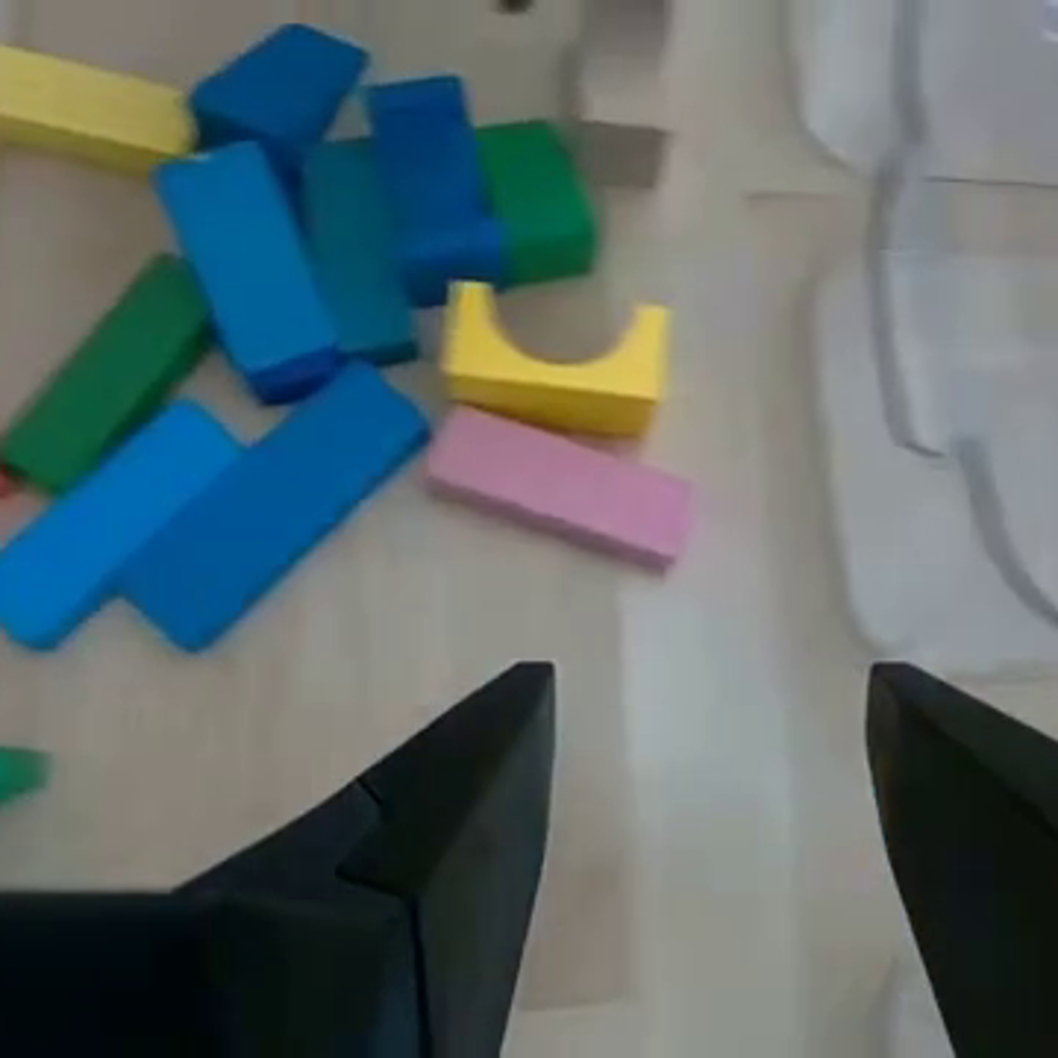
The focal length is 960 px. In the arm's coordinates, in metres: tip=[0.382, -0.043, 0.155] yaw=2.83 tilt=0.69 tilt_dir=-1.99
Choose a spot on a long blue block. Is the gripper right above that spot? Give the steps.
Long blue block: at (45, 583)
Spot straight below the gripper: (613, 792)
Offset right in the image ≈ -0.152 m
Offset up in the image ≈ 0.050 m
Image right, in the arm's axes = (cos(yaw), sin(yaw)) = (cos(2.83), sin(2.83)) = (-0.952, 0.307)
Image up, in the arm's axes = (-sin(yaw), cos(yaw)) = (-0.307, -0.952)
Move = offset right × image right + offset up × image up = -0.152 × (-0.952, 0.307) + 0.050 × (-0.307, -0.952) = (0.129, -0.094) m
New position = tip + move = (0.382, -0.043) + (0.129, -0.094) = (0.511, -0.137) m
Length of the move = √(0.129² + (-0.094)²) = 0.160 m
Lined up (within 0.02 m)? 0.160 ≥ 0.02, so no
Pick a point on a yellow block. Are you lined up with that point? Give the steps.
Yellow block: at (589, 398)
Spot straight below the gripper: (613, 792)
Offset right in the image ≈ -0.011 m
Offset up in the image ≈ 0.105 m
Image right, in the arm's axes = (cos(yaw), sin(yaw)) = (cos(2.83), sin(2.83)) = (-0.952, 0.307)
Image up, in the arm's axes = (-sin(yaw), cos(yaw)) = (-0.307, -0.952)
Move = offset right × image right + offset up × image up = -0.011 × (-0.952, 0.307) + 0.105 × (-0.307, -0.952) = (-0.022, -0.103) m
New position = tip + move = (0.382, -0.043) + (-0.022, -0.103) = (0.360, -0.146) m
Length of the move = √((-0.022)² + (-0.103)²) = 0.105 m
Lined up (within 0.02 m)? 0.105 ≥ 0.02, so no
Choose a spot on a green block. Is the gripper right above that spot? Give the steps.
Green block: at (136, 354)
Spot straight below the gripper: (613, 792)
Offset right in the image ≈ -0.138 m
Offset up in the image ≈ 0.116 m
Image right, in the arm's axes = (cos(yaw), sin(yaw)) = (cos(2.83), sin(2.83)) = (-0.952, 0.307)
Image up, in the arm's axes = (-sin(yaw), cos(yaw)) = (-0.307, -0.952)
Move = offset right × image right + offset up × image up = -0.138 × (-0.952, 0.307) + 0.116 × (-0.307, -0.952) = (0.096, -0.153) m
New position = tip + move = (0.382, -0.043) + (0.096, -0.153) = (0.478, -0.196) m
Length of the move = √(0.096² + (-0.153)²) = 0.181 m
Lined up (within 0.02 m)? 0.181 ≥ 0.02, so no
